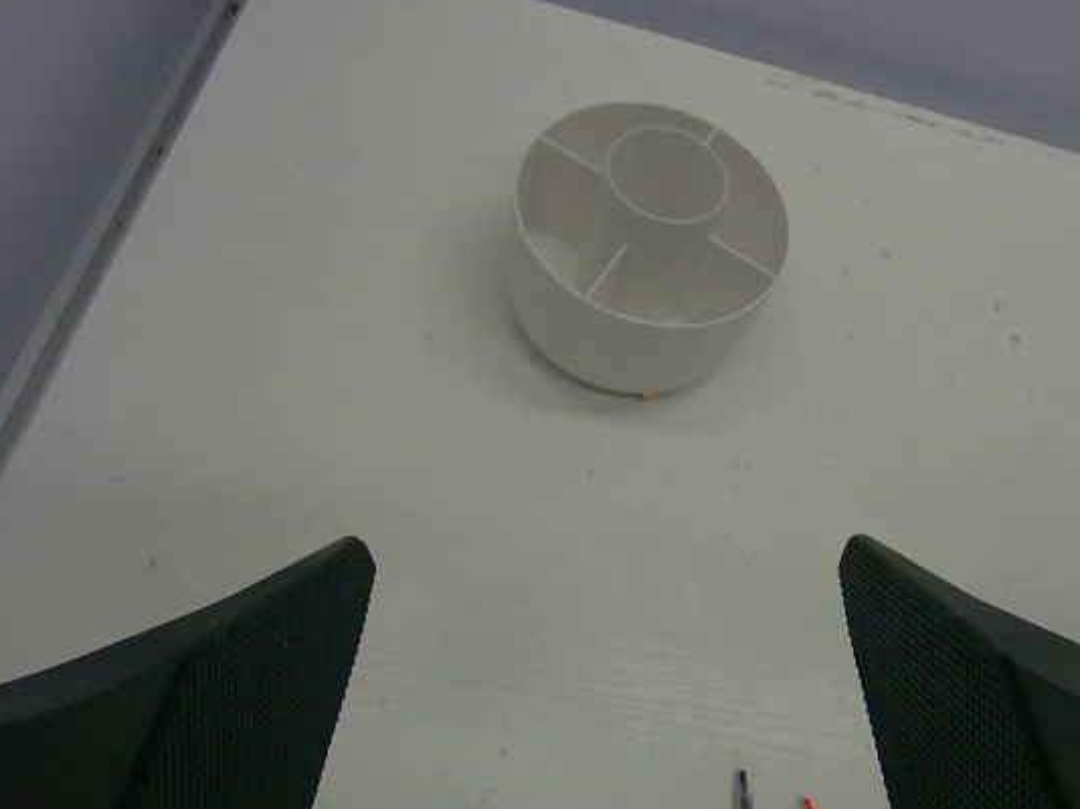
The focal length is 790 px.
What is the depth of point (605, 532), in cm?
43.2
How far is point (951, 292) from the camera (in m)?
0.557
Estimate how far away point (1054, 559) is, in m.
0.485
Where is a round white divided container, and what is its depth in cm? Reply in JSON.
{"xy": [652, 225], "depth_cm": 37.8}
